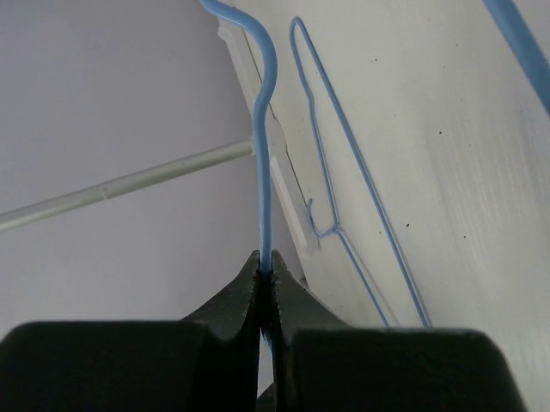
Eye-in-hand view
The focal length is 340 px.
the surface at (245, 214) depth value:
72 cm
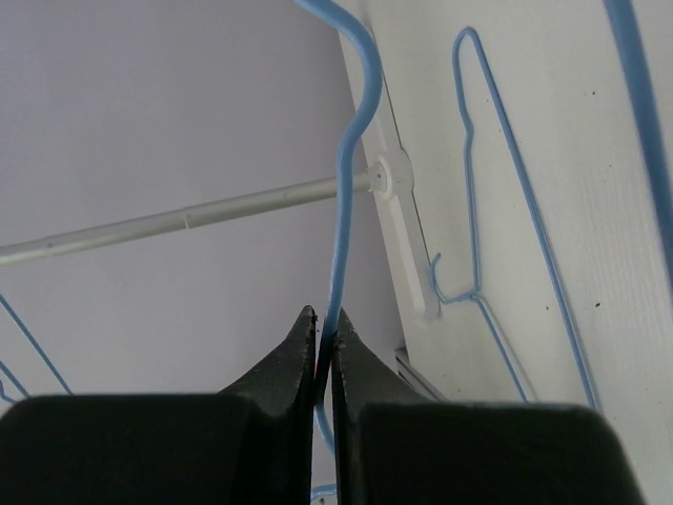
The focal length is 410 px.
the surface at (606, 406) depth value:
26 cm
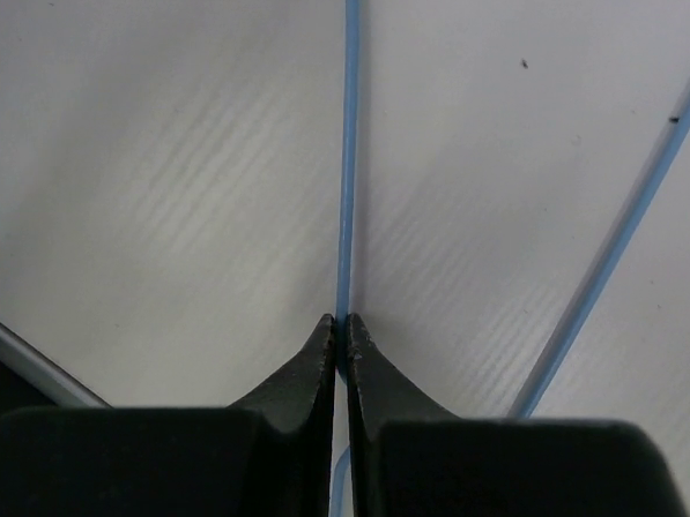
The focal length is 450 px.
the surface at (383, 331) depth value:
15 cm
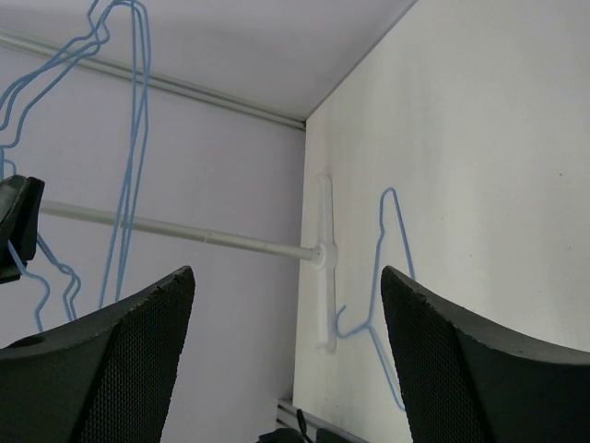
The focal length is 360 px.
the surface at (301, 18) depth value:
70 cm
